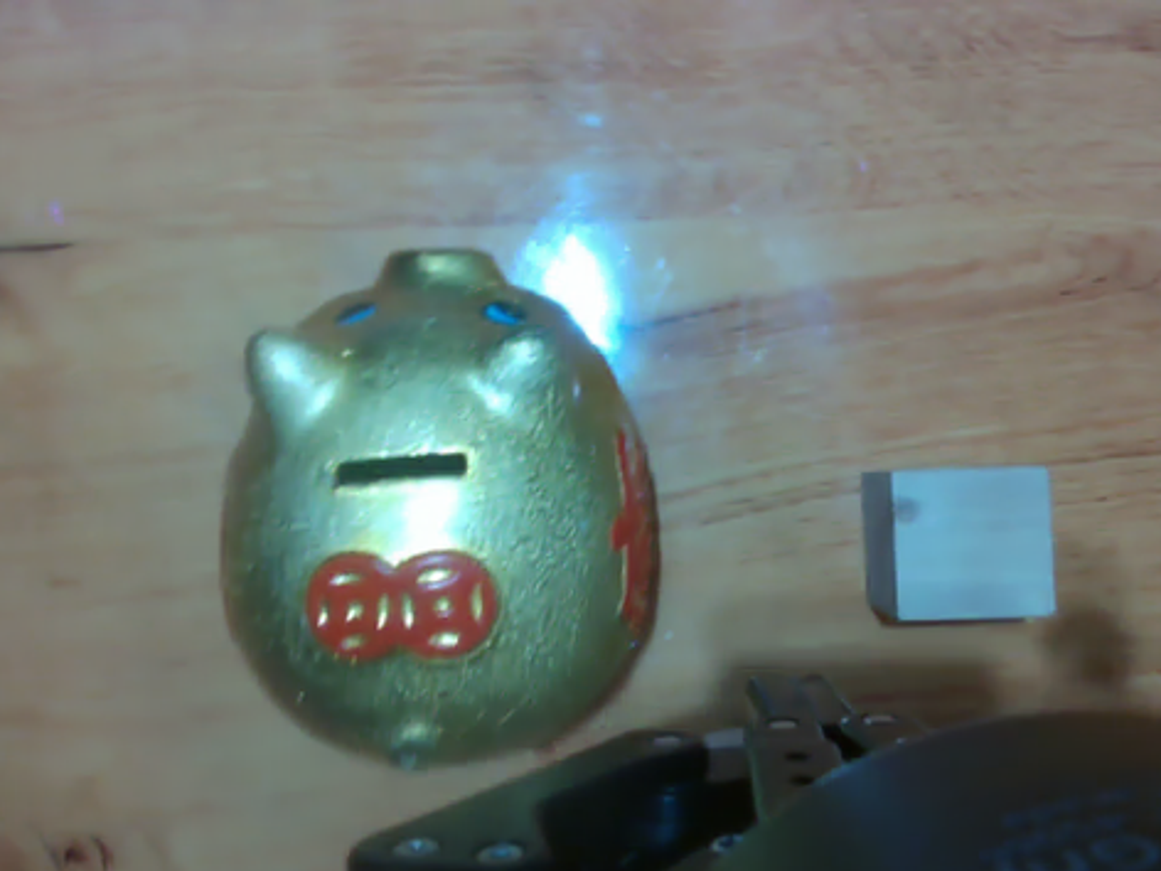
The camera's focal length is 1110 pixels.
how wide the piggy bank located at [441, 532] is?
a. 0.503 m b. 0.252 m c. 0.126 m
c
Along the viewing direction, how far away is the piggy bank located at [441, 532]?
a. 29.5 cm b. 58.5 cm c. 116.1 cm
a
